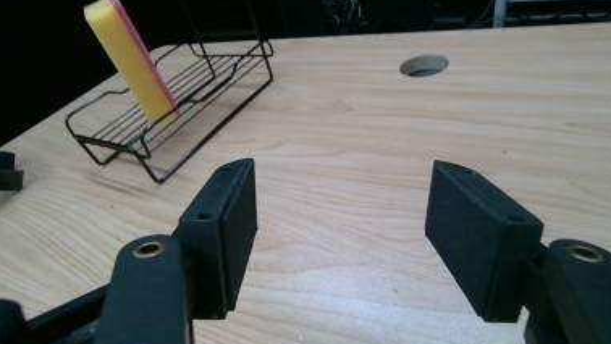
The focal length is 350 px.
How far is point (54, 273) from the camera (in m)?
0.278
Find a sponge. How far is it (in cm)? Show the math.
Location: (107, 16)
Endpoints: (116, 66), (145, 48)
Apparent size = √((145 - 116)² + (66 - 48)²) = 34 px
Physical size ≈ 2.9 cm
Depth = focal length · physical size / apparent size = 350 · 2.9 / 34 = 29.9 cm
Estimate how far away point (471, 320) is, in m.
0.174
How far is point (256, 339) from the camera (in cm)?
19.5
